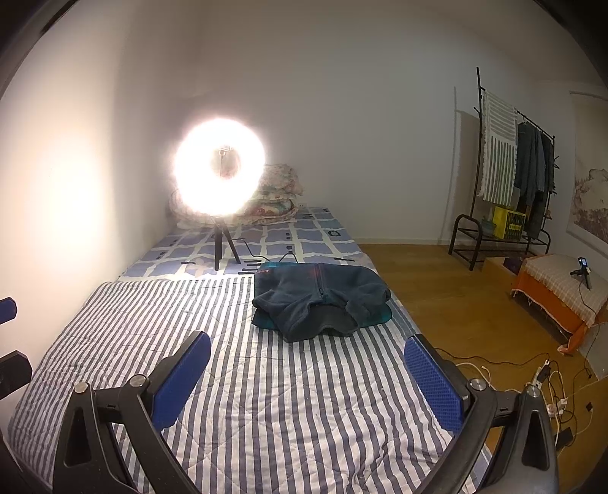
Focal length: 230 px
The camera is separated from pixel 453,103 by 149 centimeters.
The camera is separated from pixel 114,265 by 74 centimeters.
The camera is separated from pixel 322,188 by 177 centimeters.
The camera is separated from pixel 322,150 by 165 centimeters.
